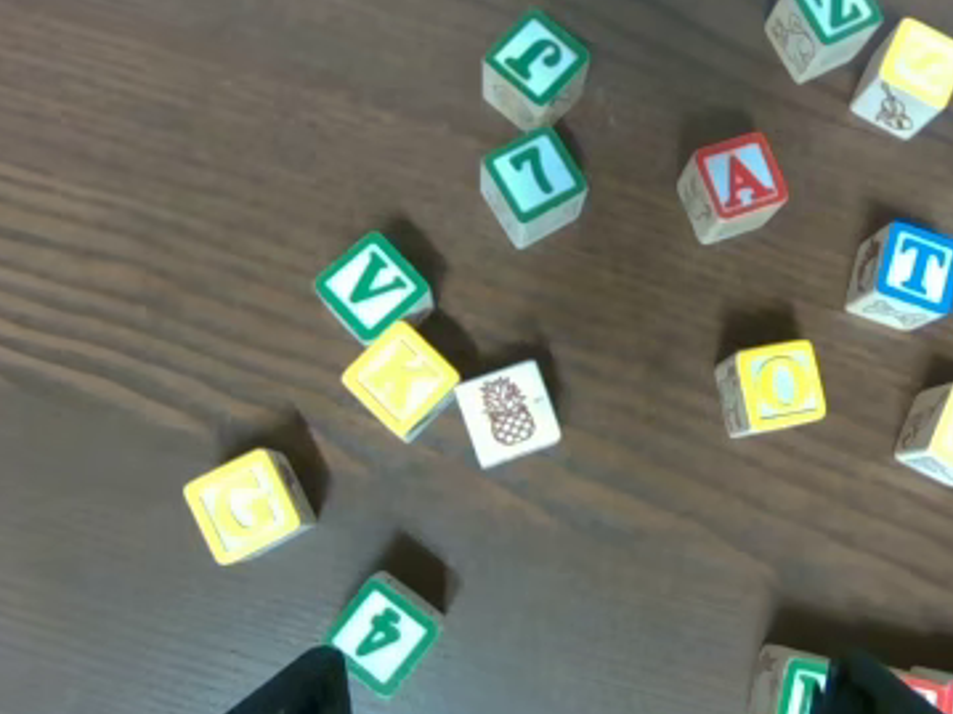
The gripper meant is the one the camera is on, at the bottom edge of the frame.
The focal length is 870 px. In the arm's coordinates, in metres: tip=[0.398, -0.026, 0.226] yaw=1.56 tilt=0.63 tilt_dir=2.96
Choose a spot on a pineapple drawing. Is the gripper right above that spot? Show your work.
Pineapple drawing: at (503, 396)
Where the gripper would land: (494, 585)
Offset right in the image ≈ -0.001 m
Offset up in the image ≈ 0.066 m
Image right, in the arm's axes = (cos(yaw), sin(yaw)) = (cos(1.56), sin(1.56)) = (0.011, 1.000)
Image up, in the arm's axes = (-sin(yaw), cos(yaw)) = (-1.000, 0.011)
Move = offset right × image right + offset up × image up = -0.001 × (0.011, 1.000) + 0.066 × (-1.000, 0.011) = (-0.066, 0.000) m
Target = tip + move = (0.398, -0.026) + (-0.066, 0.000) = (0.332, -0.026) m
Distance to move = √((-0.066)² + 0.000²) = 0.066 m
Lined up (within 0.02 m)? 0.066 ≥ 0.02, so no
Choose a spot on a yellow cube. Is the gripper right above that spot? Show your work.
Yellow cube: at (402, 380)
Where the gripper would land: (494, 585)
Offset right in the image ≈ -0.036 m
Offset up in the image ≈ 0.071 m
Image right, in the arm's axes = (cos(yaw), sin(yaw)) = (cos(1.56), sin(1.56)) = (0.011, 1.000)
Image up, in the arm's axes = (-sin(yaw), cos(yaw)) = (-1.000, 0.011)
Move = offset right × image right + offset up × image up = -0.036 × (0.011, 1.000) + 0.071 × (-1.000, 0.011) = (-0.071, -0.035) m
Target = tip + move = (0.398, -0.026) + (-0.071, -0.035) = (0.327, -0.061) m
Distance to move = √((-0.071)² + (-0.035)²) = 0.079 m
Lined up (within 0.02 m)? 0.079 ≥ 0.02, so no
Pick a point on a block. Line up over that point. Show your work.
Block: at (248, 502)
Where the gripper would land: (494, 585)
Offset right in the image ≈ -0.084 m
Offset up in the image ≈ 0.027 m
Image right, in the arm's axes = (cos(yaw), sin(yaw)) = (cos(1.56), sin(1.56)) = (0.011, 1.000)
Image up, in the arm's axes = (-sin(yaw), cos(yaw)) = (-1.000, 0.011)
Move = offset right × image right + offset up × image up = -0.084 × (0.011, 1.000) + 0.027 × (-1.000, 0.011) = (-0.028, -0.084) m
Target = tip + move = (0.398, -0.026) + (-0.028, -0.084) = (0.370, -0.110) m
Distance to move = √((-0.028)² + (-0.084)²) = 0.089 m
Already lined up (within 0.02 m)? 0.089 ≥ 0.02, so no
